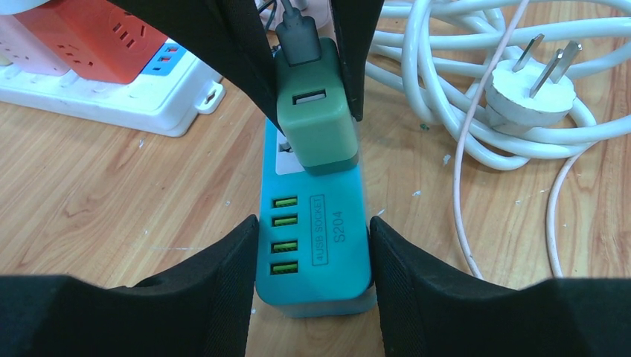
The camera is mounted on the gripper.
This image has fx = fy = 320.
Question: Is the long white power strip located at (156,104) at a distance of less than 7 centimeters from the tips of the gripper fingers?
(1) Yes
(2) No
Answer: (2) No

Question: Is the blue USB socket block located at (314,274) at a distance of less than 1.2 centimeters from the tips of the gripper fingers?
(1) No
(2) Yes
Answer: (1) No

